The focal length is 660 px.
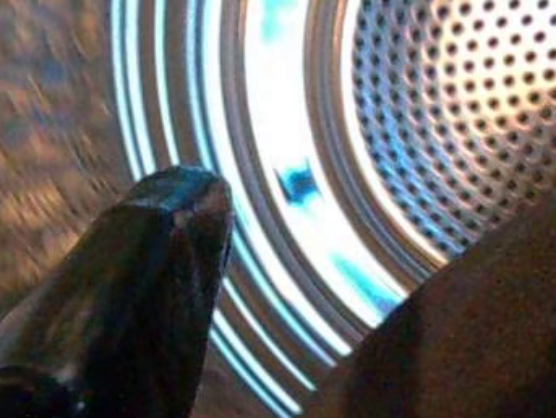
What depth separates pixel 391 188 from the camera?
1.560 feet

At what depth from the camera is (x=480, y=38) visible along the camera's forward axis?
428mm

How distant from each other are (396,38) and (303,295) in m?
0.20

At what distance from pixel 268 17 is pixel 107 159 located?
0.485ft

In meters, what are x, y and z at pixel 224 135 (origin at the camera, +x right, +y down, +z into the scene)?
(-0.037, -0.052, 0.472)

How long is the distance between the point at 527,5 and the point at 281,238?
232 mm

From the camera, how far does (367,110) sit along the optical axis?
47.1 centimetres

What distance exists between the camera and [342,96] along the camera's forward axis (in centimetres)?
47.3

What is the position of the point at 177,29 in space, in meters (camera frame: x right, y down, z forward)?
(-0.067, -0.121, 0.453)

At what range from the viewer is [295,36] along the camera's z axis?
46.3 cm

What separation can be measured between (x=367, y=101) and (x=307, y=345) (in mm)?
181

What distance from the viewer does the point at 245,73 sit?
18.30 inches

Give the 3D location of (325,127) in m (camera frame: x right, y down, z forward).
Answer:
(0.035, -0.059, 0.476)

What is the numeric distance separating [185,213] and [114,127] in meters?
0.40

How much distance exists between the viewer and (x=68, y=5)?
42.8 cm

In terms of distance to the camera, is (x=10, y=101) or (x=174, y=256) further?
(x=10, y=101)

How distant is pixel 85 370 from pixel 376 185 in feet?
1.40

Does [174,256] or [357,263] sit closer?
[174,256]

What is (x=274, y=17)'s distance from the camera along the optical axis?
459 millimetres

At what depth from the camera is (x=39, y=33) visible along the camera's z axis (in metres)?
0.42
